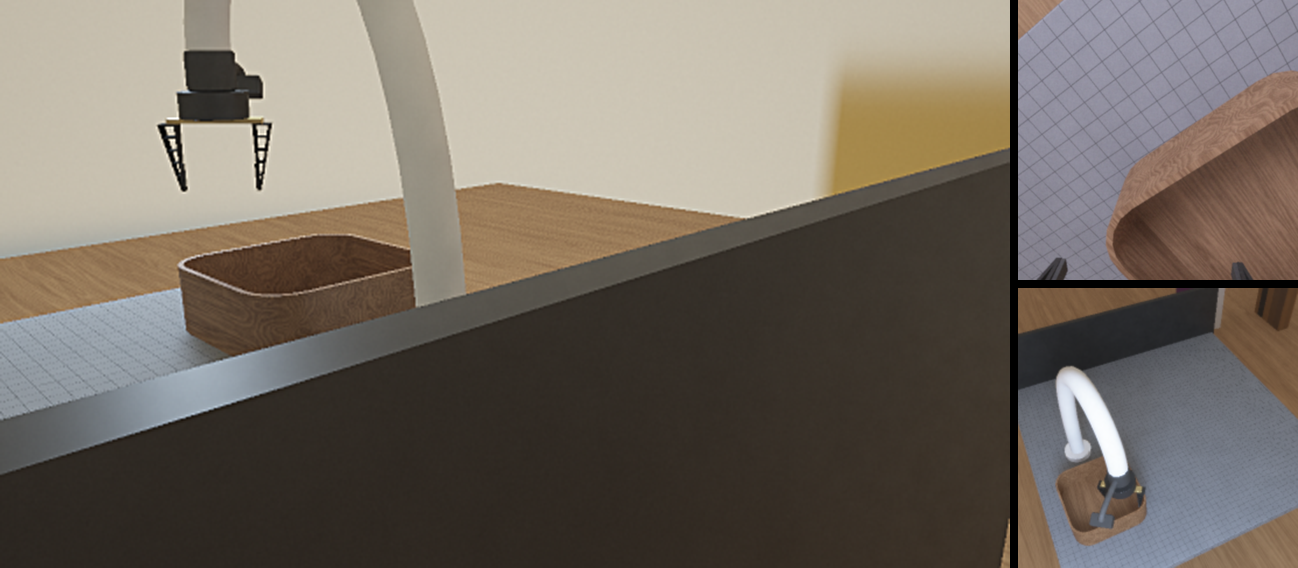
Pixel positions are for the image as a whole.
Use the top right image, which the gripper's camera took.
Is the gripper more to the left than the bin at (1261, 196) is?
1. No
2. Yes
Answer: 2
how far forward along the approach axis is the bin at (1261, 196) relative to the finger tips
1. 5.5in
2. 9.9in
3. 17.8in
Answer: 1
